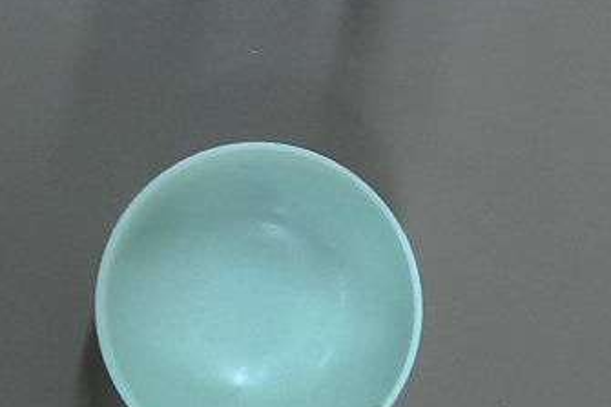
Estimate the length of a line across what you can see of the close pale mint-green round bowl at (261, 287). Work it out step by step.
True size: about 13.5 cm
Edge pixels: (95, 307), (422, 307)
Apparent size = 422 - 95 = 327 px
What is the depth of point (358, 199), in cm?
36.1
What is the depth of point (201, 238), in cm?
39.9
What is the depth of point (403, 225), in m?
0.413
